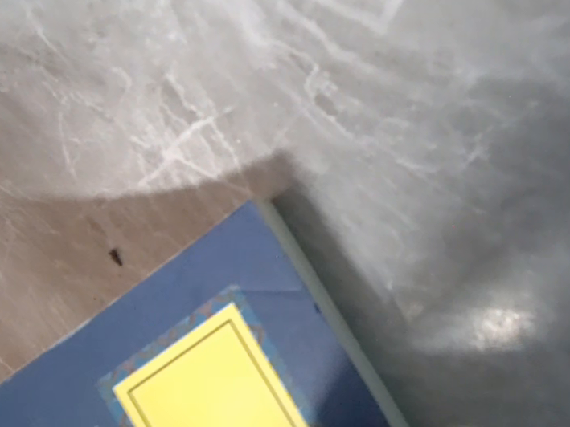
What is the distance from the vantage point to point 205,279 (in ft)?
0.336

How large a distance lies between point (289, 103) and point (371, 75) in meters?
0.018

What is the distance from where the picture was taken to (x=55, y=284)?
177 mm

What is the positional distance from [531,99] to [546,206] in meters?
0.014

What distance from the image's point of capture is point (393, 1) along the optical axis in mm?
76

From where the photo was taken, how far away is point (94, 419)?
0.113 m

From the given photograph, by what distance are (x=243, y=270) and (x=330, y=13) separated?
0.144 feet

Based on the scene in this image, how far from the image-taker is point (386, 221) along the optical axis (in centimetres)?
9.0

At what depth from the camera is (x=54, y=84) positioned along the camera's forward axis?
0.463 feet

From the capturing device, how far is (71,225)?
15.9cm

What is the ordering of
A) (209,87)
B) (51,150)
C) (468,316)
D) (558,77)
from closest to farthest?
(558,77)
(468,316)
(209,87)
(51,150)

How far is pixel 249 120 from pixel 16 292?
128 mm

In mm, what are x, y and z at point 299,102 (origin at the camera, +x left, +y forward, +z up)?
(-3, 93, 18)

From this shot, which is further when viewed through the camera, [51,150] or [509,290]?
[51,150]

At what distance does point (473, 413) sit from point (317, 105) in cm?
5.6

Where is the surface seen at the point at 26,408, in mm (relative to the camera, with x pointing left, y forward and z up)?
(47, 118, -34)

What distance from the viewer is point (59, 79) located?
13.9cm

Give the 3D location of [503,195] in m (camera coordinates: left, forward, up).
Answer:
(-0.032, 0.074, 0.002)

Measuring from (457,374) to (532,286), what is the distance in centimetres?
2.2

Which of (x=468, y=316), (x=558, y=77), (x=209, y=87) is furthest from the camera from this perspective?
(x=209, y=87)

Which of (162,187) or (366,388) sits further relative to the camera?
(162,187)

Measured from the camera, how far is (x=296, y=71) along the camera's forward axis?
0.301 ft

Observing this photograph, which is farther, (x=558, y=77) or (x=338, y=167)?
(x=338, y=167)
